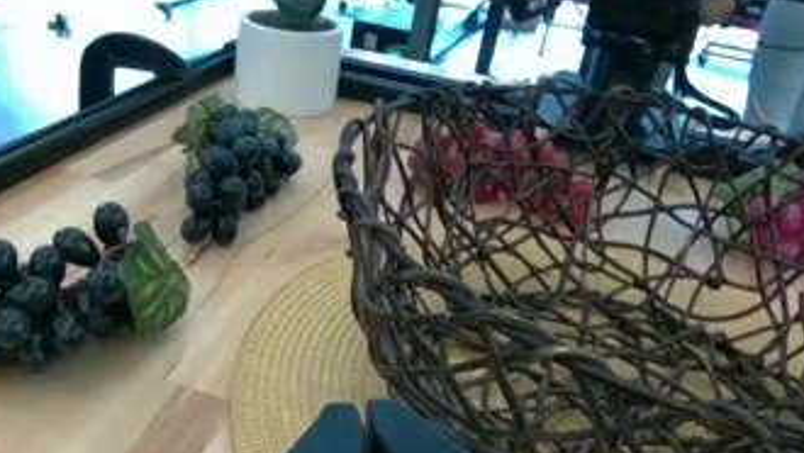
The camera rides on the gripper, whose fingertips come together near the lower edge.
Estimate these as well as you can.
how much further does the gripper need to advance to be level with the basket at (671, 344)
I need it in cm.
The basket at (671, 344) lies ahead of the gripper tips, along the gripper axis, by 29.6cm.
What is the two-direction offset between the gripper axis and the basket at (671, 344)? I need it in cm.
Aligning the claw with the basket at (671, 344) in the end effector's frame takes 19.6cm right and 11.2cm down.
